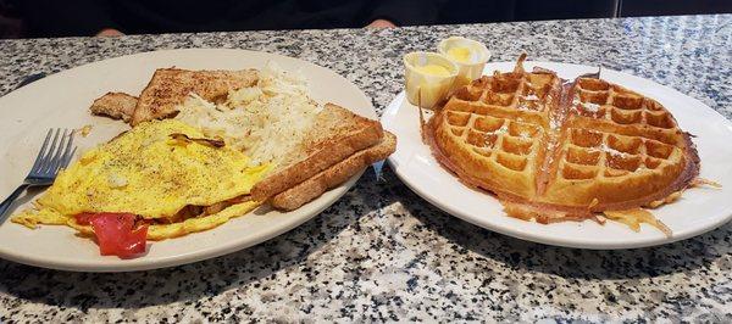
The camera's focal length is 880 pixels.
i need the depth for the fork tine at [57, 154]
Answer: 60.5 cm.
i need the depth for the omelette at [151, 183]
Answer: 55.3 cm.
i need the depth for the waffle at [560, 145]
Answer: 61.9 cm.
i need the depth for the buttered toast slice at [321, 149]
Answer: 55.7 cm.
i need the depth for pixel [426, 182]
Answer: 57.0 cm.
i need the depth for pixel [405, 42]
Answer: 84.8 cm.
